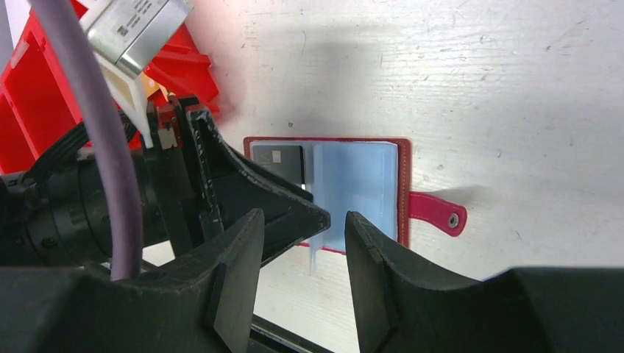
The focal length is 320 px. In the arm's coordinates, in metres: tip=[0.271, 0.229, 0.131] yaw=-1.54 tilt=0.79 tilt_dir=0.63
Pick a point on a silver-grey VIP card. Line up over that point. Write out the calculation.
Silver-grey VIP card: pixel (280, 158)
Going straight down, the gripper lands at: (379, 167)
Error right in the image ≈ -0.092 m
Error up in the image ≈ -0.002 m
Image right, in the arm's axes = (cos(yaw), sin(yaw)) = (cos(-1.54), sin(-1.54)) = (0.031, -1.000)
Image up, in the arm's axes = (-sin(yaw), cos(yaw)) = (1.000, 0.031)
Move = error right × image right + error up × image up = -0.092 × (0.031, -1.000) + (-0.002) × (1.000, 0.031) = (-0.005, 0.092) m
New position = tip + move = (0.271, 0.229) + (-0.005, 0.092) = (0.266, 0.321) m
Distance to move = √((-0.005)² + 0.092²) = 0.092 m
Lined up before moving (within 0.02 m)? 0.092 ≥ 0.02, so no
